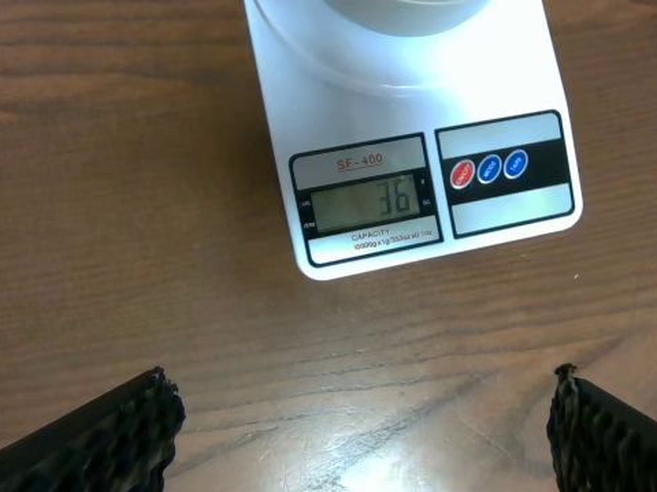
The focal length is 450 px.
What lateral offset do the fingertips have to make up to be aligned with the scale located at (398, 137)?
0.015 metres to the right.
What distance separates the scale located at (398, 137) from the camera?
A. 0.218 metres
B. 0.362 metres
A
